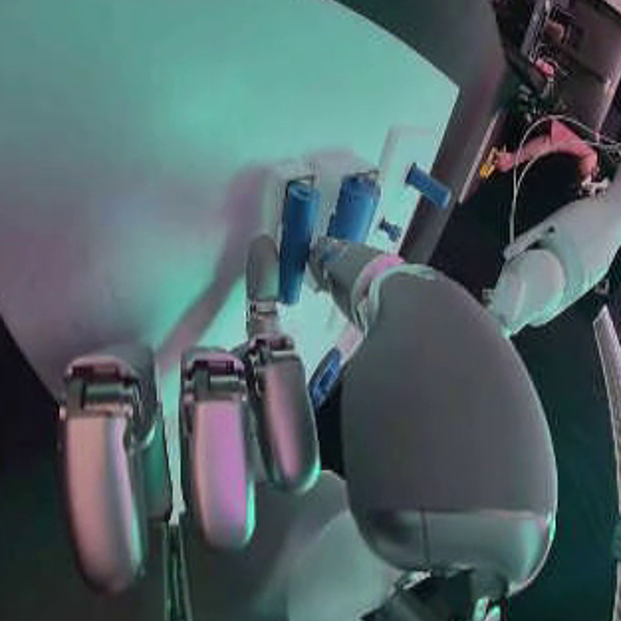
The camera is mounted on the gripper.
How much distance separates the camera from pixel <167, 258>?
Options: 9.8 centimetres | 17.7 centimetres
9.8 centimetres

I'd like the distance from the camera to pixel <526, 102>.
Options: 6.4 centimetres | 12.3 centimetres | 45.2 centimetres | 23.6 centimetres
45.2 centimetres

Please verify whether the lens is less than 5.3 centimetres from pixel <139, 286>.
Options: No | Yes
No

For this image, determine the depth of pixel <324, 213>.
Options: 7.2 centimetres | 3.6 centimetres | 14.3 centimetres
14.3 centimetres

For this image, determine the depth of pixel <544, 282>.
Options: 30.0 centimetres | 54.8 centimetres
30.0 centimetres

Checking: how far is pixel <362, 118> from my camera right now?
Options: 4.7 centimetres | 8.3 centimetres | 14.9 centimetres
14.9 centimetres

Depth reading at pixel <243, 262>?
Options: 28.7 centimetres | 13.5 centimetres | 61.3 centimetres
13.5 centimetres

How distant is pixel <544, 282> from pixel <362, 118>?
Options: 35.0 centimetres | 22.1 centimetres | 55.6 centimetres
35.0 centimetres

